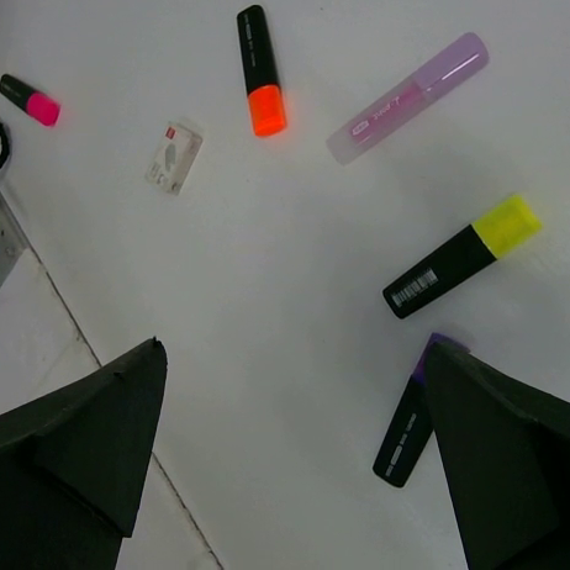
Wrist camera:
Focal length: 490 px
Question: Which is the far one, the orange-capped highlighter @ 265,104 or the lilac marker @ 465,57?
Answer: the orange-capped highlighter

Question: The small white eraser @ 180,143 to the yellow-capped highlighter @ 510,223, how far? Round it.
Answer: 0.27 m

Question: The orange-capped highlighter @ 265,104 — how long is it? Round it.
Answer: 0.10 m

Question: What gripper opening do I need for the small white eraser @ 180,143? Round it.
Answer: 0.03 m

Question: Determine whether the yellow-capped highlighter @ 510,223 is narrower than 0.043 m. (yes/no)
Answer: yes

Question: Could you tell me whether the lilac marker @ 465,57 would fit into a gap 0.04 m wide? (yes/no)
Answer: yes

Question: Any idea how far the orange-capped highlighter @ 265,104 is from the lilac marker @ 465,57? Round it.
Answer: 0.15 m

